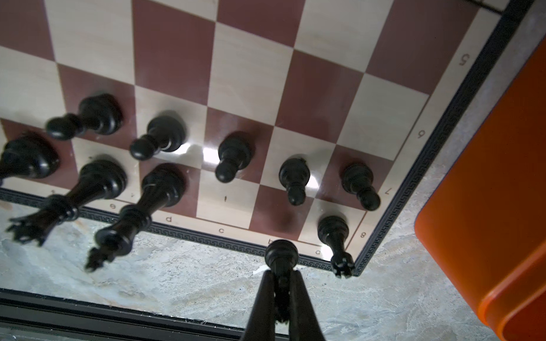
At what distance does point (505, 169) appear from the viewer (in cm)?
8.8

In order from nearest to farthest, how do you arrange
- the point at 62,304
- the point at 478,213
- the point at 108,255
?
the point at 108,255 < the point at 478,213 < the point at 62,304

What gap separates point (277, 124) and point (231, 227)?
0.213 ft

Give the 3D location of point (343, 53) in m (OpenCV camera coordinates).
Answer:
(0.029, -0.044, 0.079)

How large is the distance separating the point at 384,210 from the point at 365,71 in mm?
72

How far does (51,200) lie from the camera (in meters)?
0.083

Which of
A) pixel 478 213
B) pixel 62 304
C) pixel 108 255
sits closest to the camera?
pixel 108 255

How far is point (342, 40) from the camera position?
77 millimetres

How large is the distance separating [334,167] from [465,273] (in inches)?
3.24

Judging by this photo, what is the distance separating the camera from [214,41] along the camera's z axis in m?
0.079

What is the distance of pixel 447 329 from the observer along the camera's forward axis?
0.620ft

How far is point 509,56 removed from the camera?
89 millimetres

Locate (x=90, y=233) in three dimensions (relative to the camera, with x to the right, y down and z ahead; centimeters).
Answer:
(-13.2, 4.2, 15.1)

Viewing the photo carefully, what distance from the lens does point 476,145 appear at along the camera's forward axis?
0.104 m

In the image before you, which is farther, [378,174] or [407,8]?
[378,174]

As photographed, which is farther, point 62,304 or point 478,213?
point 62,304

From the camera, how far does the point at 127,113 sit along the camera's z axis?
0.094 metres

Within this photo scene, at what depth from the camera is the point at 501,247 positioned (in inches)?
3.28

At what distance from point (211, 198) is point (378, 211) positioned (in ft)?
0.308

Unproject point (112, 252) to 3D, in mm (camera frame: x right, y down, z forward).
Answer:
(-56, 27, 72)

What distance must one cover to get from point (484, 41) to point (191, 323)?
0.894 feet

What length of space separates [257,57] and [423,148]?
8.8 cm
